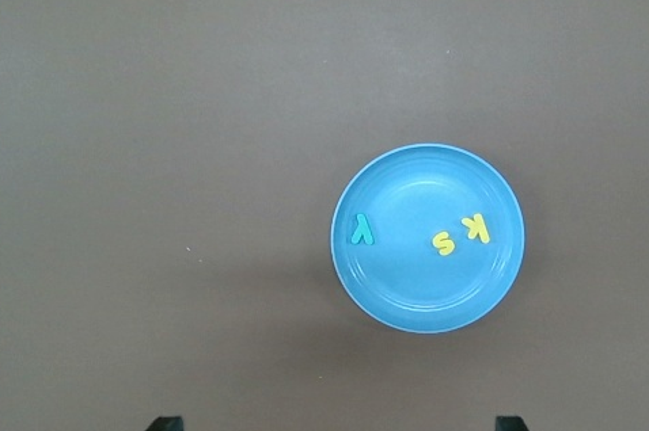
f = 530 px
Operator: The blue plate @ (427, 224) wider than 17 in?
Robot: No
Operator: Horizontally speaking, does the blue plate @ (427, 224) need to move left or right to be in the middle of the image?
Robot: Left
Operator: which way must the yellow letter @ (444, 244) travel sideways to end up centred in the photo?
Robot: Left
